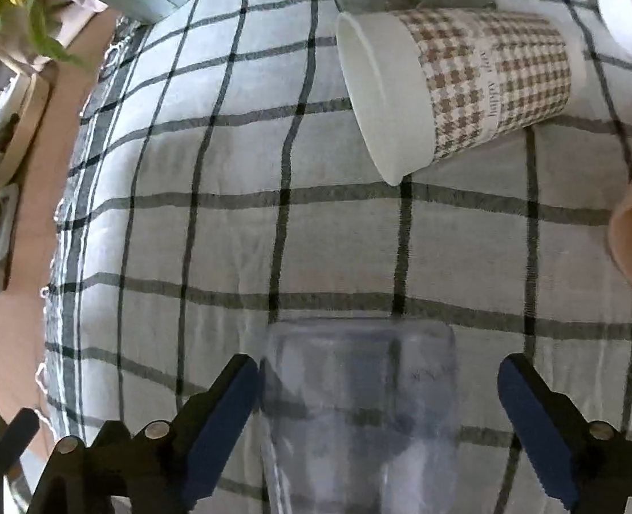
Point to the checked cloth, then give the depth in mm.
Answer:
[315,236], 168 mm

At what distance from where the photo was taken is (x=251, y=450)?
16.3cm

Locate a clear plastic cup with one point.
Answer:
(366, 448)

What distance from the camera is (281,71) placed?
0.640 ft

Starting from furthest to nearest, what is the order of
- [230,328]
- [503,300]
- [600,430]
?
1. [230,328]
2. [503,300]
3. [600,430]

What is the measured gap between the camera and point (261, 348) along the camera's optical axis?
0.555ft

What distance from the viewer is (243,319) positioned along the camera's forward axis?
0.175 meters

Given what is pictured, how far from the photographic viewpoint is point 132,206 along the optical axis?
0.719ft

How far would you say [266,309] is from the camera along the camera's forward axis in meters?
0.171

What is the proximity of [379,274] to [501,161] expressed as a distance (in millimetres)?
78

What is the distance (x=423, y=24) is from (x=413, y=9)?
16 mm

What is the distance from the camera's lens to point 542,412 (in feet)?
0.227

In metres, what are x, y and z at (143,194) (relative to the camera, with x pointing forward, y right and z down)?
(0.217, -0.119, -0.042)

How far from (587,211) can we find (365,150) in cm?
11.1

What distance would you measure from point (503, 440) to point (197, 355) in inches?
6.33

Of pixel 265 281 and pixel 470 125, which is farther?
pixel 265 281

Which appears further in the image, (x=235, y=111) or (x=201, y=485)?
(x=235, y=111)

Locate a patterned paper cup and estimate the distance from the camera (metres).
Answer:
(457, 88), 0.096 metres

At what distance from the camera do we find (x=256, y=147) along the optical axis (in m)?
0.189

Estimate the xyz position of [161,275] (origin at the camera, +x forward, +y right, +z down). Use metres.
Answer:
(0.200, -0.095, 0.011)
